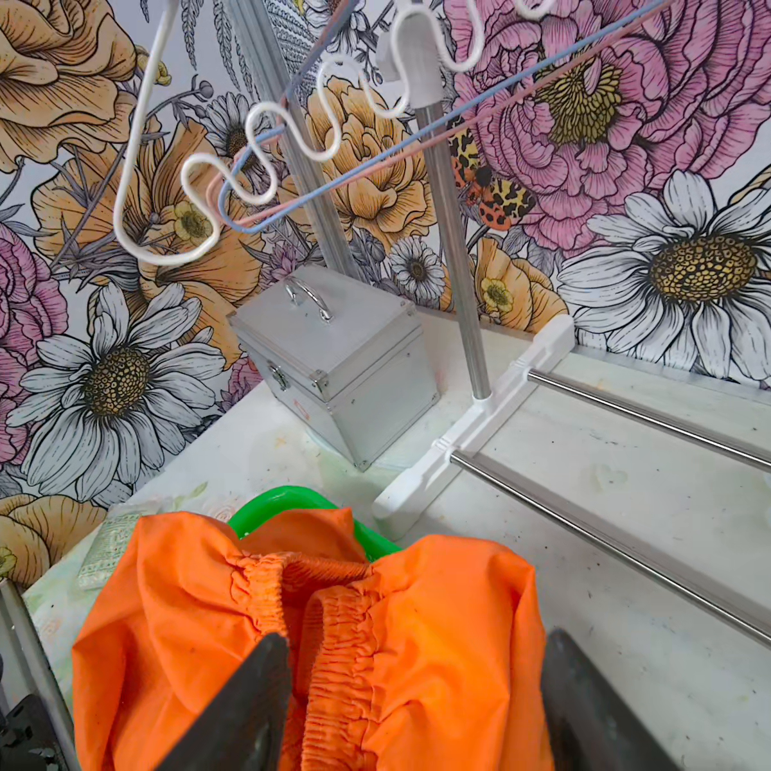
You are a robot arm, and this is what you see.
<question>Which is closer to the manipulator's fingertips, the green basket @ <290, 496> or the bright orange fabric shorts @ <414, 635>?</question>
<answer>the bright orange fabric shorts</answer>
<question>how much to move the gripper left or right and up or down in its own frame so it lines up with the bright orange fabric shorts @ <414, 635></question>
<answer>0.1 cm left, then 17.4 cm down</answer>
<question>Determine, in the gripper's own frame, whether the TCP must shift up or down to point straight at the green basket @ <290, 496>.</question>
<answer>down</answer>
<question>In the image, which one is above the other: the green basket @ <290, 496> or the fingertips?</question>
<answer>the green basket @ <290, 496></answer>
